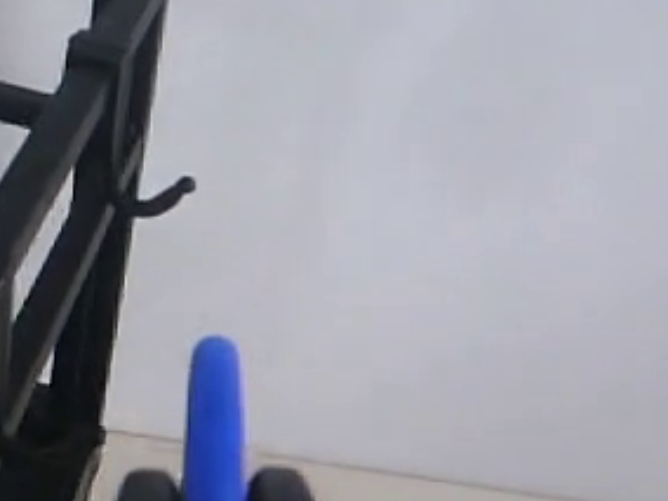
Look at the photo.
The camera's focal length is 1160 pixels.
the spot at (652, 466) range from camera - 71.7 cm.
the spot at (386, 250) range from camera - 61.1 cm.
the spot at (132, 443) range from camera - 69.7 cm.
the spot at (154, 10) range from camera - 32.5 cm.
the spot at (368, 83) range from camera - 54.7 cm.
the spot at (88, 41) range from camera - 28.0 cm.
